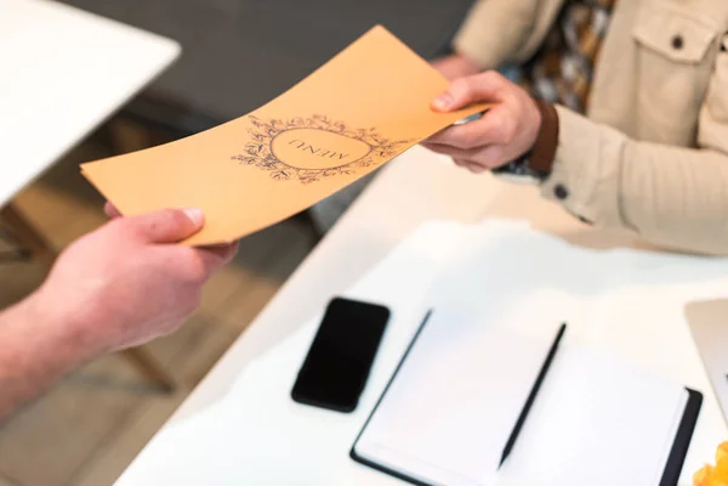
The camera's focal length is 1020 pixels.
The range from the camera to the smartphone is 0.90 m.
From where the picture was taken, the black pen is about 0.86 m away.
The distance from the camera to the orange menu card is 0.81 m.
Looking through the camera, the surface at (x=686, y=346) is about 0.90 m away.
